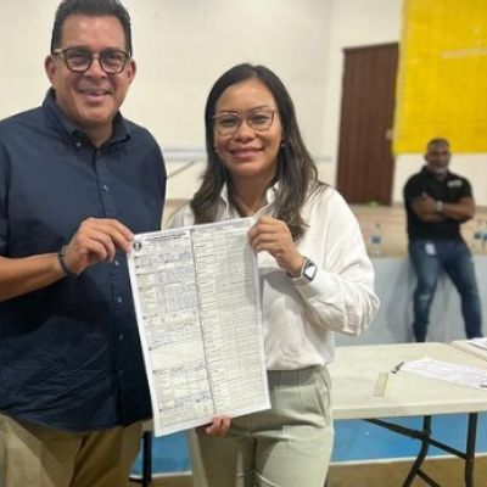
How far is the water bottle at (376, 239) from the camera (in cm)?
517.6
